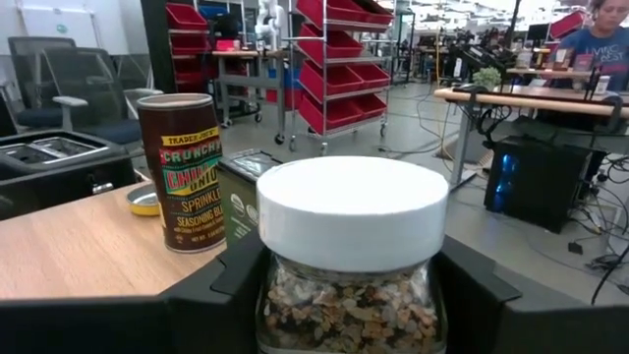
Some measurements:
<question>Of point (497, 65) and point (161, 165), which has the smaller depth? Format: JSON</question>
<answer>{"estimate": "point (161, 165)"}</answer>
<question>What distance is point (223, 256) from the camera at? (in meters) Format: JSON</question>
<answer>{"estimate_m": 0.08}</answer>
<question>please estimate depth for point (41, 47)
(in meters) Format: JSON</question>
<answer>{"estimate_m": 2.63}</answer>
<question>Figure out whether point (346, 17) or point (292, 244) is nearer the camera. Format: JSON</question>
<answer>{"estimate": "point (292, 244)"}</answer>
<question>Tell me the distance between point (572, 90) and point (497, 65). (in meters) Format: JSON</question>
<answer>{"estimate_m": 0.44}</answer>
<question>Q: distance between point (292, 244) and point (161, 165)? (in meters) Format: JSON</question>
<answer>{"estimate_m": 0.17}</answer>
<question>Report the point-to-point distance between point (41, 47) and point (346, 17). (in meters) Format: JSON</question>
<answer>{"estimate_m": 2.61}</answer>
